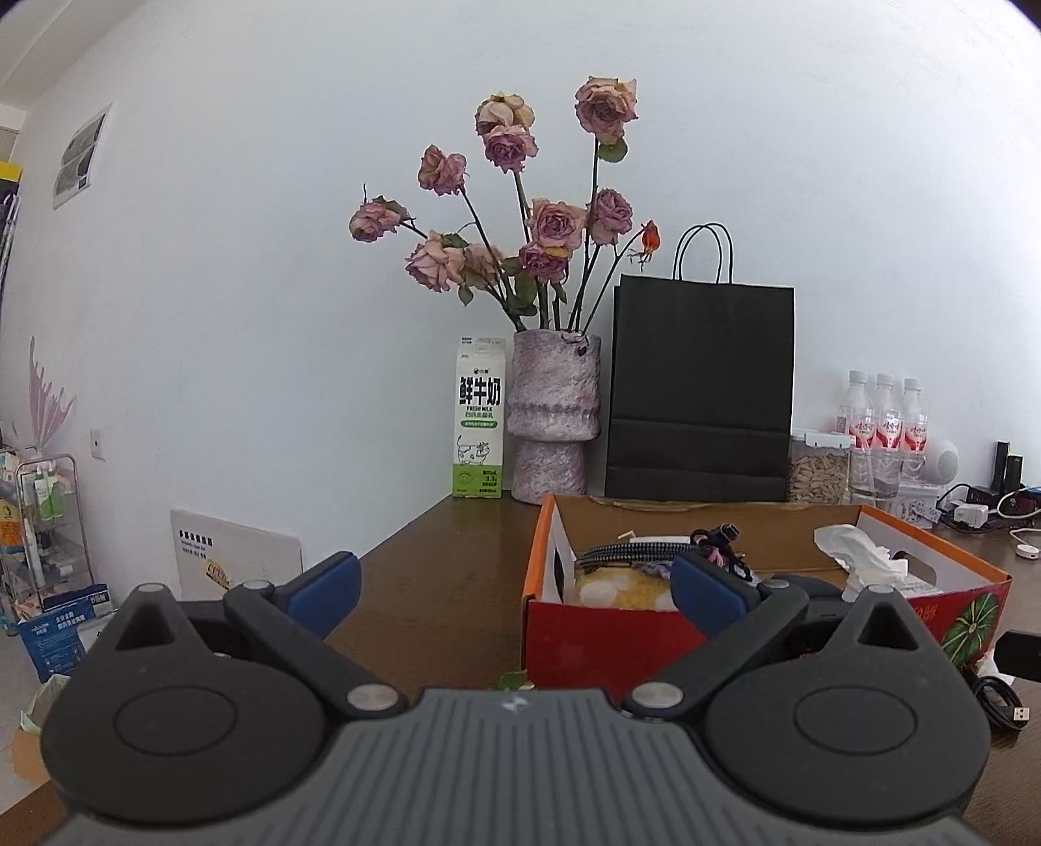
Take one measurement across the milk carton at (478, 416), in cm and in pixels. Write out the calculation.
Actual size ~ 6.9 cm
Edges: (455, 416), (503, 418)
Size in the image = sqrt((503 - 455)**2 + (418 - 416)**2) = 48 px
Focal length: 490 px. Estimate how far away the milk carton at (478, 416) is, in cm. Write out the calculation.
Depth = focal length * actual size / size in the image = 490 * 6.9 / 48 = 70.4 cm
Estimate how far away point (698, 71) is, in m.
0.65
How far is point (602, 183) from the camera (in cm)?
71.3
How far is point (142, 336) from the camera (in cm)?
93.6
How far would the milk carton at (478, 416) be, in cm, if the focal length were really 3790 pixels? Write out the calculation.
Depth = focal length * actual size / size in the image = 3790 * 6.9 / 48 = 544.8 cm
